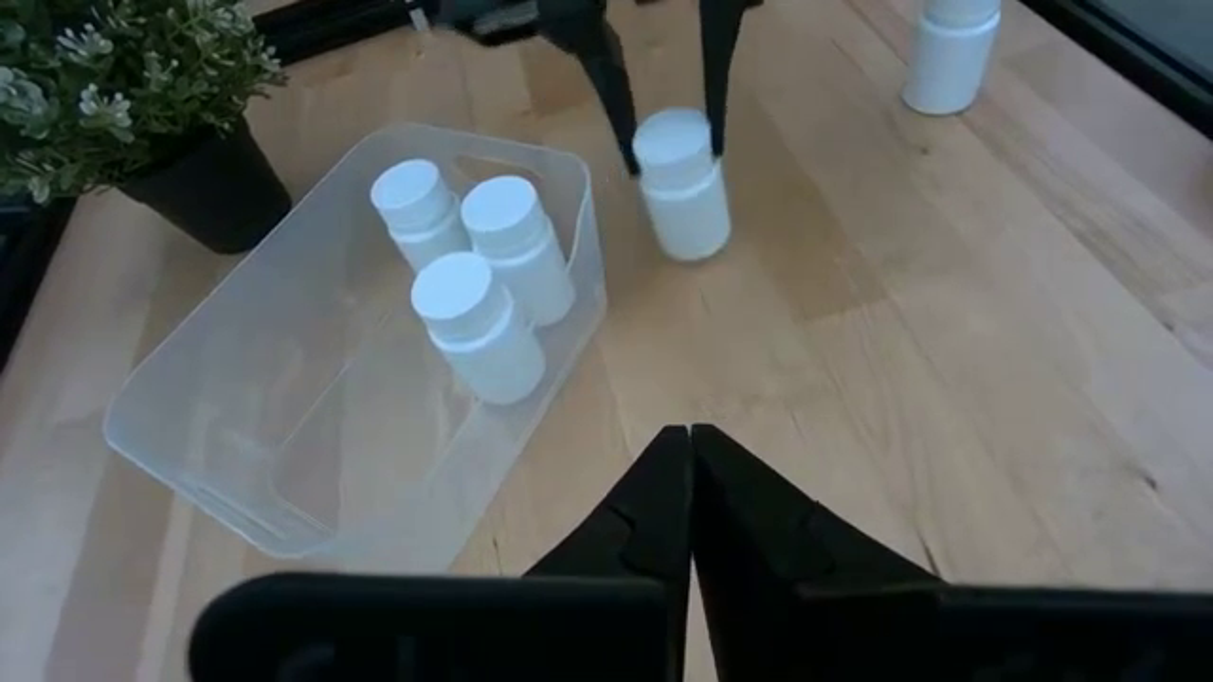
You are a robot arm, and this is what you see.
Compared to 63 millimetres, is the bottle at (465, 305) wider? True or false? false
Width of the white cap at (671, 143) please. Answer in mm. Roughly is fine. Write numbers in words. thirty-three millimetres
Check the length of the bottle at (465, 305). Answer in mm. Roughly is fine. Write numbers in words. seventy-five millimetres
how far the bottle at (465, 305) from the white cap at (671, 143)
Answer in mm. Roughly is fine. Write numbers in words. one hundred eighteen millimetres
